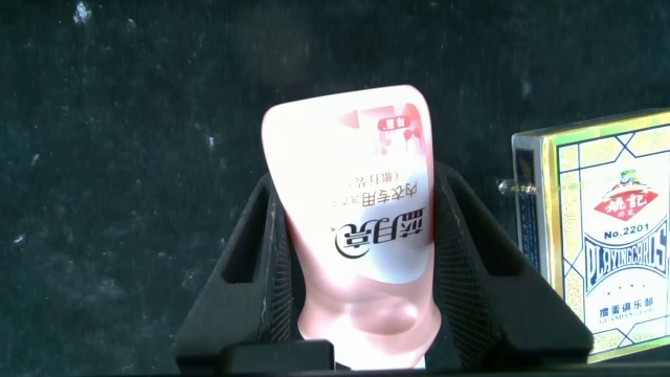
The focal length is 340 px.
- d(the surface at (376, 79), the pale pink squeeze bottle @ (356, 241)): 6 cm
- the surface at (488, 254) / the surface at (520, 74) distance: 8 cm
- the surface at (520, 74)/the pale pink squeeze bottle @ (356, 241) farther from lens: The surface at (520, 74)
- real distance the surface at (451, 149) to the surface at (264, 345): 10 cm
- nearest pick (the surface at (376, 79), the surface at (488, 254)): The surface at (488, 254)
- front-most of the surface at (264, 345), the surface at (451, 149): The surface at (264, 345)
